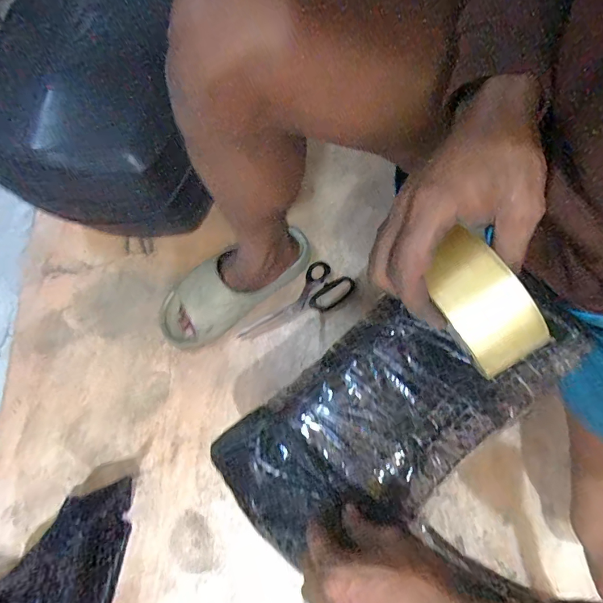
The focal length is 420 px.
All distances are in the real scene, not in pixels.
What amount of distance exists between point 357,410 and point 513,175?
256 mm

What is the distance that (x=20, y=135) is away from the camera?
57.8cm

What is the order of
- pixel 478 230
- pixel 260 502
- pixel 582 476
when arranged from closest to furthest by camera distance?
pixel 478 230 → pixel 260 502 → pixel 582 476

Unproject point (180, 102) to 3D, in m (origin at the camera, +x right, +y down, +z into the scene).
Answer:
(-0.107, -0.177, 0.371)

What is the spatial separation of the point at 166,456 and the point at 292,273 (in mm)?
377

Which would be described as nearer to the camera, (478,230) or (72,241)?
(478,230)

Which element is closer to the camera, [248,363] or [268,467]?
[268,467]

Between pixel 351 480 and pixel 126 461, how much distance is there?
482 mm

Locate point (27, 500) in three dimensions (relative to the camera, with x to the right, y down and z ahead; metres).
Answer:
(-0.461, 0.335, 0.702)

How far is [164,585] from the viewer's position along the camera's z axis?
653mm

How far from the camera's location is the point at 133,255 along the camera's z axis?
0.795m

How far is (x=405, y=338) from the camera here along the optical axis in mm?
431

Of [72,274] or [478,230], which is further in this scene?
[72,274]

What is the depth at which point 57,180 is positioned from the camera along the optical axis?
61.5 cm

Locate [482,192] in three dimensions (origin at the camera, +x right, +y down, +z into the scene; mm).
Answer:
(111, -67, 254)

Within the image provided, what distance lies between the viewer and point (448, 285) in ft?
0.901

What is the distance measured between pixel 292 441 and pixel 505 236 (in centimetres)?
27.3

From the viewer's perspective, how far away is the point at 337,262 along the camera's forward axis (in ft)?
2.469

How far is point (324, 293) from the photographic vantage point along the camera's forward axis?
29.42 inches

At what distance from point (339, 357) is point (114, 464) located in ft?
1.616

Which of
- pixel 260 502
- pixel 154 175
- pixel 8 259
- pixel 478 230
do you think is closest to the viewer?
pixel 478 230

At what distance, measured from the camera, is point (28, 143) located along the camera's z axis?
565mm

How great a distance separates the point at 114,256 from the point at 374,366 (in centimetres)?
58.8
